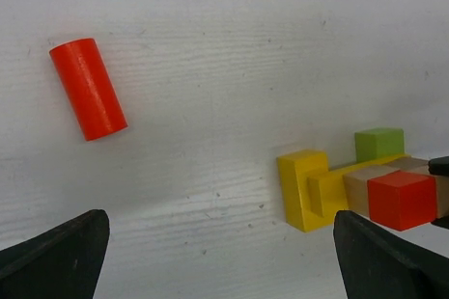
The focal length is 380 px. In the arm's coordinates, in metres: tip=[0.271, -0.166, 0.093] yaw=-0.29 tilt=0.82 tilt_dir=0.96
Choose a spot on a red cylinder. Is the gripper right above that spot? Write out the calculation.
Red cylinder: at (78, 61)
Going straight down, the gripper lands at: (172, 201)
Gap right in the image: about -0.053 m
Gap up in the image: about 0.079 m
Image right, in the arm's axes = (cos(yaw), sin(yaw)) = (cos(-0.29), sin(-0.29)) = (0.958, -0.286)
Image up, in the arm's axes = (-sin(yaw), cos(yaw)) = (0.286, 0.958)
Move = gap right * image right + gap up * image up = -0.053 * (0.958, -0.286) + 0.079 * (0.286, 0.958) = (-0.028, 0.091) m
Target = tip + move = (0.271, -0.166) + (-0.028, 0.091) = (0.243, -0.075) m
Distance to move = sqrt((-0.028)^2 + 0.091^2) = 0.095 m
Lined up (within 0.02 m)? 0.095 >= 0.02, so no
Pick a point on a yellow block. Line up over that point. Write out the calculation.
Yellow block: at (314, 190)
Going straight down, the gripper lands at: (172, 201)
Gap right in the image: about 0.086 m
Gap up in the image: about 0.008 m
Image right, in the arm's axes = (cos(yaw), sin(yaw)) = (cos(-0.29), sin(-0.29)) = (0.958, -0.286)
Image up, in the arm's axes = (-sin(yaw), cos(yaw)) = (0.286, 0.958)
Move = gap right * image right + gap up * image up = 0.086 * (0.958, -0.286) + 0.008 * (0.286, 0.958) = (0.085, -0.017) m
Target = tip + move = (0.271, -0.166) + (0.085, -0.017) = (0.356, -0.183) m
Distance to move = sqrt(0.085^2 + (-0.017)^2) = 0.087 m
Lined up to begin with (within 0.02 m)? 0.087 >= 0.02, so no
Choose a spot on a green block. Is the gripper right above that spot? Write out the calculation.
Green block: at (377, 143)
Going straight down, the gripper lands at: (172, 201)
Gap right in the image: about 0.140 m
Gap up in the image: about 0.040 m
Image right, in the arm's axes = (cos(yaw), sin(yaw)) = (cos(-0.29), sin(-0.29)) = (0.958, -0.286)
Image up, in the arm's axes = (-sin(yaw), cos(yaw)) = (0.286, 0.958)
Move = gap right * image right + gap up * image up = 0.140 * (0.958, -0.286) + 0.040 * (0.286, 0.958) = (0.146, -0.002) m
Target = tip + move = (0.271, -0.166) + (0.146, -0.002) = (0.417, -0.168) m
Distance to move = sqrt(0.146^2 + (-0.002)^2) = 0.146 m
Lined up (within 0.02 m)? 0.146 >= 0.02, so no
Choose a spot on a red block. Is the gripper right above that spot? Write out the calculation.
Red block: at (402, 196)
Going straight down, the gripper lands at: (172, 201)
Gap right in the image: about 0.110 m
Gap up in the image: about 0.010 m
Image right, in the arm's axes = (cos(yaw), sin(yaw)) = (cos(-0.29), sin(-0.29)) = (0.958, -0.286)
Image up, in the arm's axes = (-sin(yaw), cos(yaw)) = (0.286, 0.958)
Move = gap right * image right + gap up * image up = 0.110 * (0.958, -0.286) + 0.010 * (0.286, 0.958) = (0.108, -0.022) m
Target = tip + move = (0.271, -0.166) + (0.108, -0.022) = (0.379, -0.188) m
Distance to move = sqrt(0.108^2 + (-0.022)^2) = 0.110 m
Lined up (within 0.02 m)? 0.110 >= 0.02, so no
